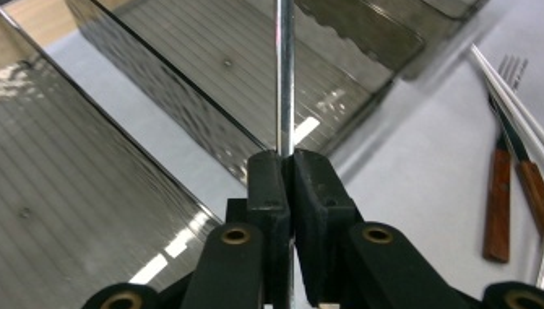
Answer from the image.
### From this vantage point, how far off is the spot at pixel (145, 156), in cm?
19.4 cm

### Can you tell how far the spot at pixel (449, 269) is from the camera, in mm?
262 mm

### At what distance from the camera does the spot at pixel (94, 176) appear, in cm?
25.8 cm

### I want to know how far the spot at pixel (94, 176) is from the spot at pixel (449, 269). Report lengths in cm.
27.1 cm

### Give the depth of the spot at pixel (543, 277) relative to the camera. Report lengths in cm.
26.6 cm

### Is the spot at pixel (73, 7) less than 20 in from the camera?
yes

